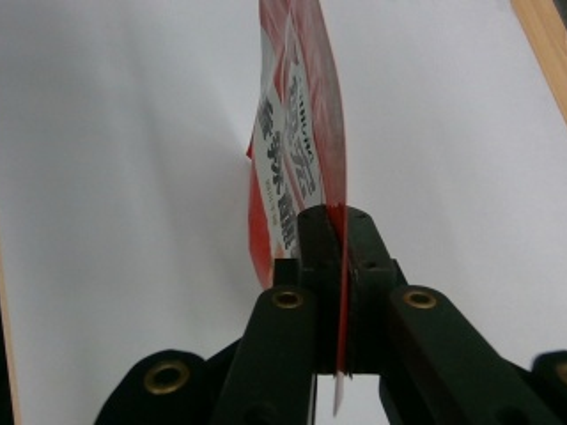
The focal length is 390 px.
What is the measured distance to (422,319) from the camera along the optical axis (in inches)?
2.57

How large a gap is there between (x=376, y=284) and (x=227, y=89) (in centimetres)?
27.7

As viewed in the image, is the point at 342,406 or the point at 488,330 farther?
the point at 488,330

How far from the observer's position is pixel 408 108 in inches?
13.62

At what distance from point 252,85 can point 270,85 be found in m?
0.166

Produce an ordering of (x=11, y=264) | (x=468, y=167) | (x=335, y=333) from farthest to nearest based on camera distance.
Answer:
(x=468, y=167), (x=11, y=264), (x=335, y=333)

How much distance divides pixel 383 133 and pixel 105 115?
22.7 centimetres

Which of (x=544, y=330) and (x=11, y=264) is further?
(x=544, y=330)

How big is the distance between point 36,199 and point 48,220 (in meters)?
0.018

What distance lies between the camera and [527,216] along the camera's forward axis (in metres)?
0.336

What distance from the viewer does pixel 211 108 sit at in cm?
31.2

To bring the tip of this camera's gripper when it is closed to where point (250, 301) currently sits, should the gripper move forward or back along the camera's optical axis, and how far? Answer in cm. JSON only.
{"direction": "forward", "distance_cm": 16.6}

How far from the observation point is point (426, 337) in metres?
0.061

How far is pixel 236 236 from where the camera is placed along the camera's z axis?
28.9cm

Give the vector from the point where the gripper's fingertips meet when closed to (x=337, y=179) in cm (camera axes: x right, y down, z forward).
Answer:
(0.0, -1.4, -2.0)

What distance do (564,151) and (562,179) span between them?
0.031m

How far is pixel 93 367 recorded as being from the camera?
25.1 cm

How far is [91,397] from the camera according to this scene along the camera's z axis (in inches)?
9.70

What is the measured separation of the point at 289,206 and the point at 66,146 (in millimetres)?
212

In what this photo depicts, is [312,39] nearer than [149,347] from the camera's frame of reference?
Yes

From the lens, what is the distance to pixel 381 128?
336mm

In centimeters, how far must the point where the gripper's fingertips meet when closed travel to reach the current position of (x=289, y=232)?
4.5

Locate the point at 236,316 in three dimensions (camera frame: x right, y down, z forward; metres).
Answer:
(-0.033, 0.073, 0.274)

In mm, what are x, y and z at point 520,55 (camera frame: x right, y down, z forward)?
(244, -162, 386)

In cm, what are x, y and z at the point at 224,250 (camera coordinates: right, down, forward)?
(-4.3, 2.8, 28.5)

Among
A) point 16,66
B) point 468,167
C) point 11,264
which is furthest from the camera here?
point 468,167

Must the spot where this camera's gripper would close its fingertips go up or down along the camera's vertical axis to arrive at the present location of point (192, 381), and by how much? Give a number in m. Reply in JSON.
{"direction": "down", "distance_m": 0.019}
